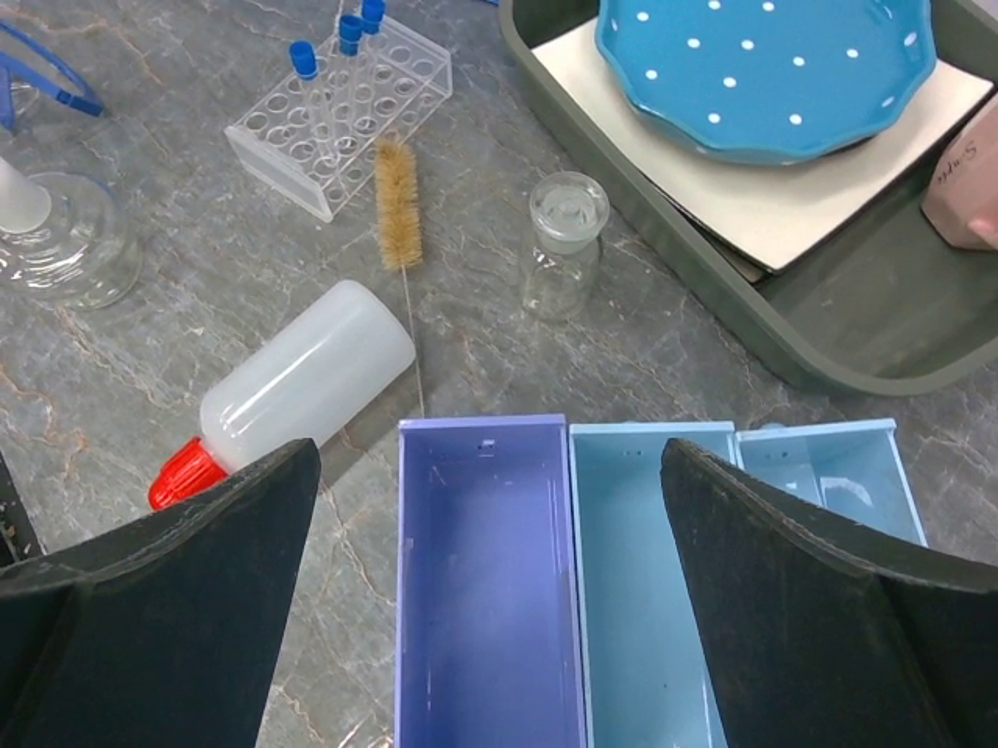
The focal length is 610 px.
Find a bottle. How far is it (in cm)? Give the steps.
Pixel: (331, 362)
Edges: (156, 508), (391, 313)
Apparent size = sqrt((391 - 156)**2 + (508 - 313)**2) = 305 px
True size ~ 14.7 cm
Depth = focal length * true size / apparent size = 610 * 14.7 / 305 = 29.4 cm
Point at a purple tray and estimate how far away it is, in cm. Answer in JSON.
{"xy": [487, 663], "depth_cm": 30.1}
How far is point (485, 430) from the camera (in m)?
0.270
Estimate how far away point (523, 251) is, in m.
0.329
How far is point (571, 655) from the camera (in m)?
0.256
